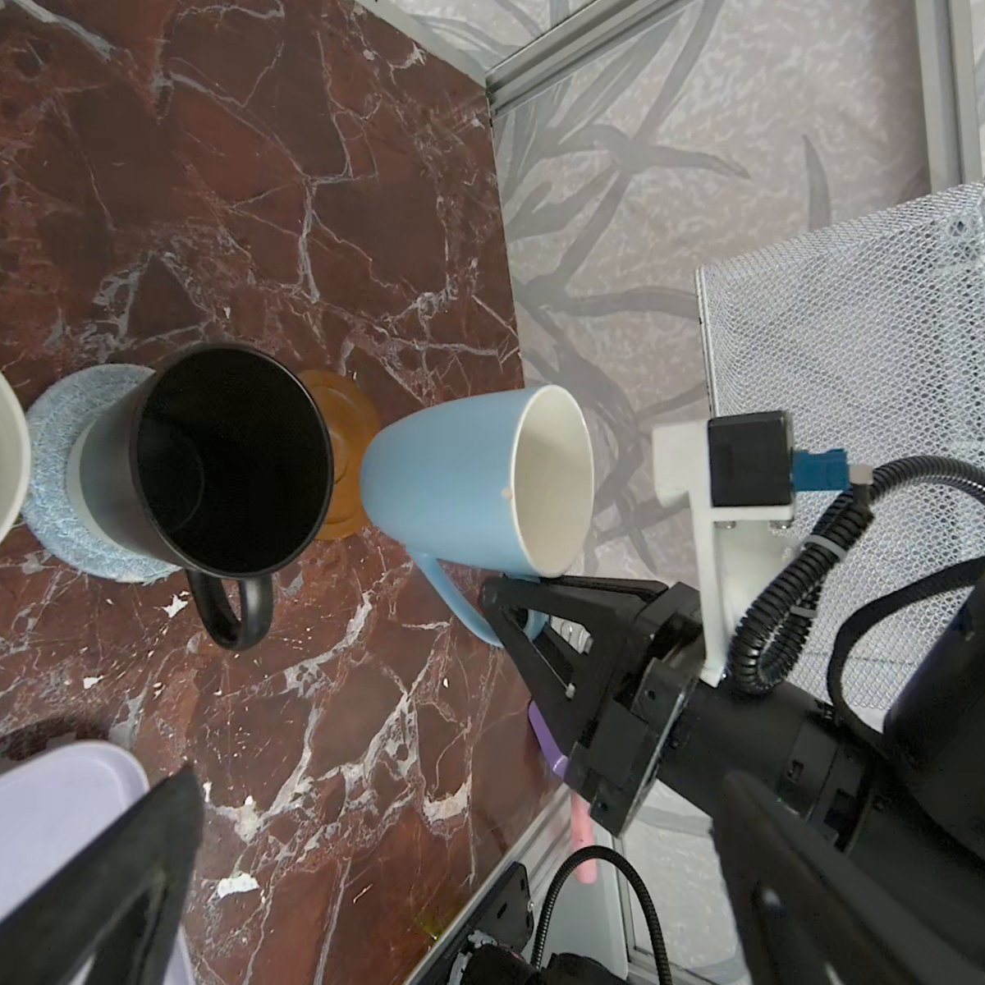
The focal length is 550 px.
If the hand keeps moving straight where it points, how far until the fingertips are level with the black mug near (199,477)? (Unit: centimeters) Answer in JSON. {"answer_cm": 21.6}
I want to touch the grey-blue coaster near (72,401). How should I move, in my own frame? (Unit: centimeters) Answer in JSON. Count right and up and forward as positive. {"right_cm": -18.5, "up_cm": 0.4, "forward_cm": 19.4}
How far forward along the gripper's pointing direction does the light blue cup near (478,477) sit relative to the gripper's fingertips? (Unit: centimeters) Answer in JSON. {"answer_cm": 15.3}
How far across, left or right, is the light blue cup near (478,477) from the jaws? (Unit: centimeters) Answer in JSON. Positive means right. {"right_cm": 1.0}
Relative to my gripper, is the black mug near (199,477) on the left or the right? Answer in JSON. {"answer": "left"}
